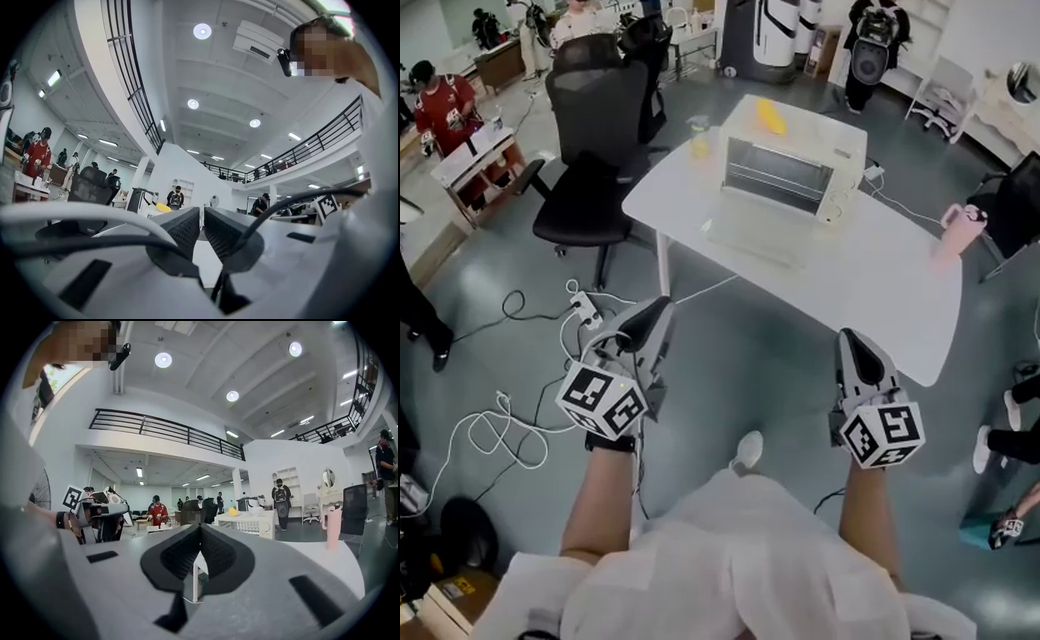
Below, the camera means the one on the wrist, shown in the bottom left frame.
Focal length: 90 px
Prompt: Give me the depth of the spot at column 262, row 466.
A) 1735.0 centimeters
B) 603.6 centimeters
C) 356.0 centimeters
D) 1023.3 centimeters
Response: C)

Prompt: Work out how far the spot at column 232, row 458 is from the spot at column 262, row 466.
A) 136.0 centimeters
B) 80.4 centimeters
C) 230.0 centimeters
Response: A)

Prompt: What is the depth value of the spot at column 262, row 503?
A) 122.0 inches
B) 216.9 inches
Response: A)

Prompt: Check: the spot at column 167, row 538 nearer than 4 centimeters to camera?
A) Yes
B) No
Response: B)

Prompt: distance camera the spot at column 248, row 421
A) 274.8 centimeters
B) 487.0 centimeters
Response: B)

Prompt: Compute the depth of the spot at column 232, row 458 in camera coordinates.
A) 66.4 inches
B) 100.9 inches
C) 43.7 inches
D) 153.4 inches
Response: D)

